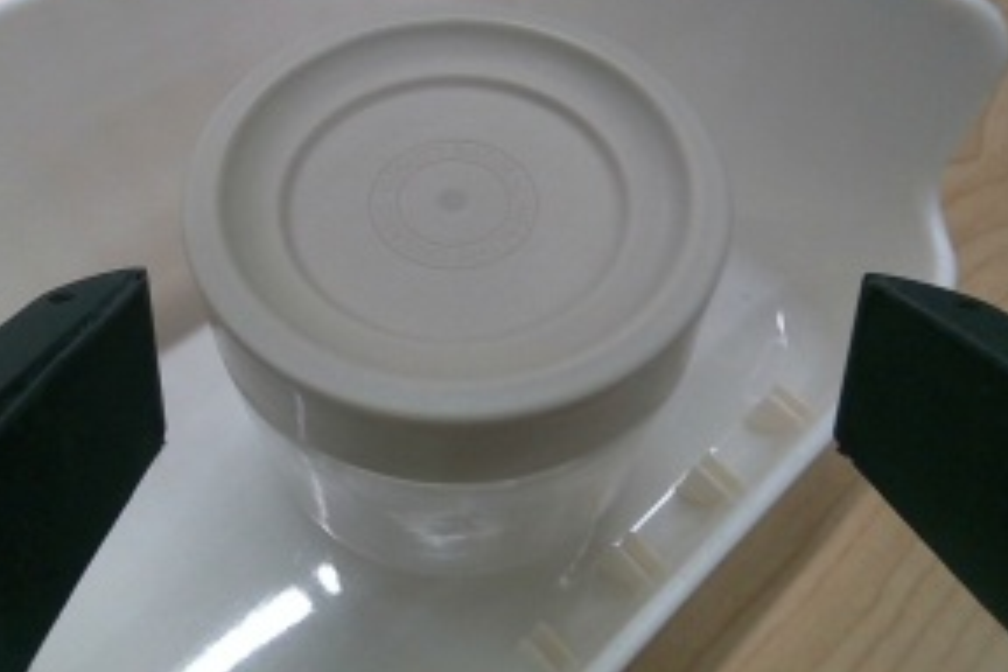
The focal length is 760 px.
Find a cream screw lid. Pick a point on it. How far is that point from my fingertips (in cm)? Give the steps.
Where the fingertips would meet: pixel (499, 306), depth ≈ 11.4 cm
Cream screw lid: pixel (456, 201), depth ≈ 11.3 cm
Forward = object depth - fingertip depth = 11.3 - 11.4 = -0.1 cm
Right of the fingertips ≈ -0.6 cm
Down from the fingertips ≈ -1.6 cm
Straight-line distance = √(forward² + right² + down²) = √((-0.1)² + (-0.6)² + (-1.6)²) = 1.7 cm
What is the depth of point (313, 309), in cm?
10.0
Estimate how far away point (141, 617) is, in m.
0.16
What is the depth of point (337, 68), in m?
0.13
